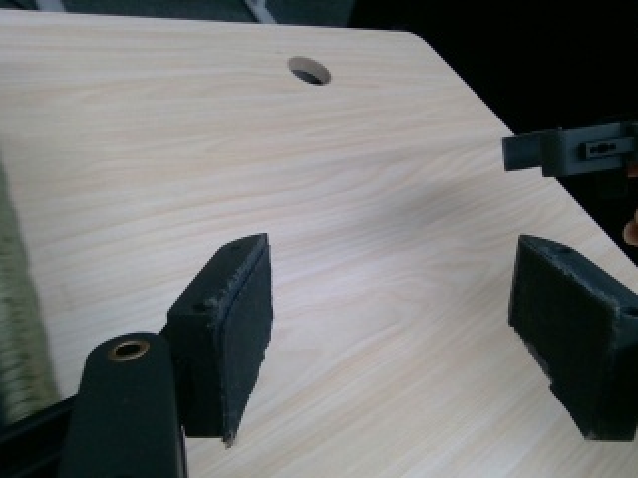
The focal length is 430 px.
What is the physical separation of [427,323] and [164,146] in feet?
0.80

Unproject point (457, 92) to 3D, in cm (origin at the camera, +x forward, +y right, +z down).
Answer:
(57.3, 18.8, -19.9)

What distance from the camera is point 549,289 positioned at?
8.4 cm

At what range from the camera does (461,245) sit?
392 mm

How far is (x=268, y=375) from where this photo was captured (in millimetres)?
266

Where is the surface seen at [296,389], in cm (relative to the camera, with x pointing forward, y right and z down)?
(26.5, -1.3, 9.2)

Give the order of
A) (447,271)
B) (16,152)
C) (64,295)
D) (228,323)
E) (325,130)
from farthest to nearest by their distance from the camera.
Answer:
1. (325,130)
2. (447,271)
3. (16,152)
4. (64,295)
5. (228,323)

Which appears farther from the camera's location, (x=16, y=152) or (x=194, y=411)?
(x=16, y=152)

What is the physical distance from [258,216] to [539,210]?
0.33 m

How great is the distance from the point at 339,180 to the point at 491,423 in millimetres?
230

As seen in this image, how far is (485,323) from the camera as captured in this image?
34.7 cm

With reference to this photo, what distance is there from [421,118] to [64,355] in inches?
16.42

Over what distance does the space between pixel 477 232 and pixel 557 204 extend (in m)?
0.16

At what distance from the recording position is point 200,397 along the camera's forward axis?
0.07m

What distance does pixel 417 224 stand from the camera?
391 mm

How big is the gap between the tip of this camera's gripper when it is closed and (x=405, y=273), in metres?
0.24

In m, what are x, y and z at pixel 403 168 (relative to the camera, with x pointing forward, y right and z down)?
(0.431, 0.086, -0.071)

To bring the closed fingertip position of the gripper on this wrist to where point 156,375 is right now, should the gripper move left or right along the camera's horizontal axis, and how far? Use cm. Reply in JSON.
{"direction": "left", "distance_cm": 4.2}

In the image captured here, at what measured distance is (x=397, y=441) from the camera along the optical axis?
26.7cm

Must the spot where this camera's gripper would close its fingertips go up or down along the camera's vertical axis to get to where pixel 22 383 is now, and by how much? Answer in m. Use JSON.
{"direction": "down", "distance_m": 0.031}

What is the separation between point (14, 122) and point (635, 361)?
0.37 metres

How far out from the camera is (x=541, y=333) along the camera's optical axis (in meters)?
0.09

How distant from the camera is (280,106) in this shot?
1.386 feet

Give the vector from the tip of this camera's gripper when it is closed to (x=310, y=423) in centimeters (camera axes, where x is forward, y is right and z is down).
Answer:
(14.4, -2.4, 10.2)

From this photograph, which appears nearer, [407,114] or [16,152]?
[16,152]

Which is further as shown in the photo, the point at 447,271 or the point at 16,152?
the point at 447,271

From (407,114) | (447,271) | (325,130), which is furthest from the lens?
(407,114)
